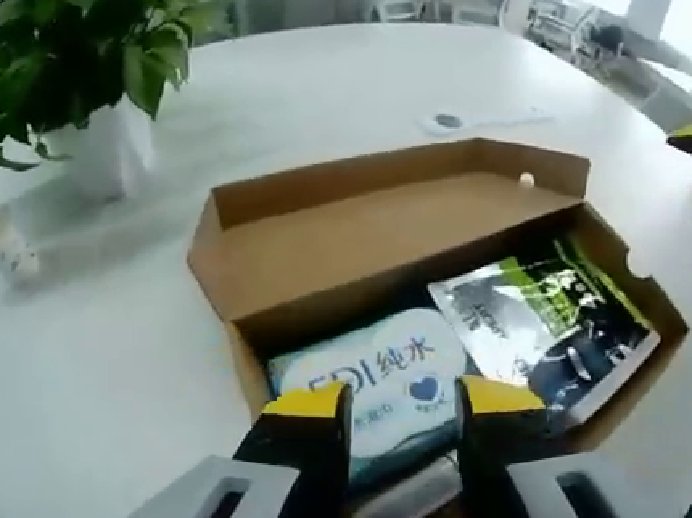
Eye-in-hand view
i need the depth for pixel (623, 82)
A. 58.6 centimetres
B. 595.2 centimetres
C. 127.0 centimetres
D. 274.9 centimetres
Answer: D.
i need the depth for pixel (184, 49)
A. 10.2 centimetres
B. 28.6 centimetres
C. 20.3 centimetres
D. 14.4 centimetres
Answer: B.
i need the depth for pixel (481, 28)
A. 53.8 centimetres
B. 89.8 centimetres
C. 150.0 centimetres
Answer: B.
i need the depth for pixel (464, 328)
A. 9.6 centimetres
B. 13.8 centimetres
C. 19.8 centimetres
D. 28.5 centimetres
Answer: C.
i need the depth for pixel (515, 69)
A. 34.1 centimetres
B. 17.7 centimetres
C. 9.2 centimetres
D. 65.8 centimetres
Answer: D.
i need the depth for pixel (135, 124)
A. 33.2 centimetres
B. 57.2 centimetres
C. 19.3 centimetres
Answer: A.
